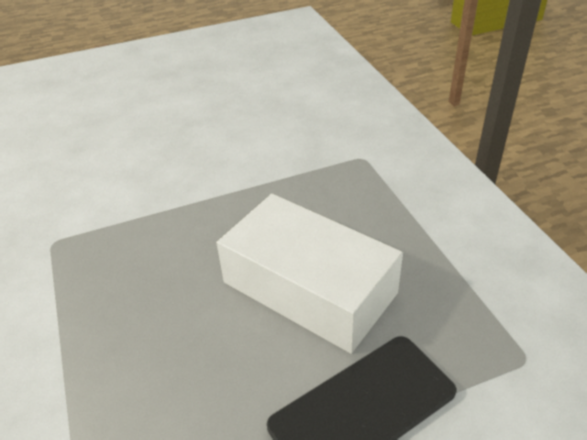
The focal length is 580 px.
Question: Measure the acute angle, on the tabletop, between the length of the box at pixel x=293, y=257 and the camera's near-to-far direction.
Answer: Roughly 52 degrees

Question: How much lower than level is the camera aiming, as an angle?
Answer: Roughly 43 degrees

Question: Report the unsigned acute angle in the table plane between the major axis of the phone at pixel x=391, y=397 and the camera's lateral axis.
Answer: Roughly 34 degrees

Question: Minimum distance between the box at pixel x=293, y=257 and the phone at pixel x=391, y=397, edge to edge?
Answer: Roughly 1 cm

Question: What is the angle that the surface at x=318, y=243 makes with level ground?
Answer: Roughly 0 degrees

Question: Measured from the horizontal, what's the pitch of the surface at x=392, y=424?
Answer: Roughly 0 degrees

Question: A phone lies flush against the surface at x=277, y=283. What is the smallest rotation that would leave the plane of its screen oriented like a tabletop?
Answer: Roughly 90 degrees

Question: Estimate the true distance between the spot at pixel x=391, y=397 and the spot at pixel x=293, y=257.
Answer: Roughly 15 cm

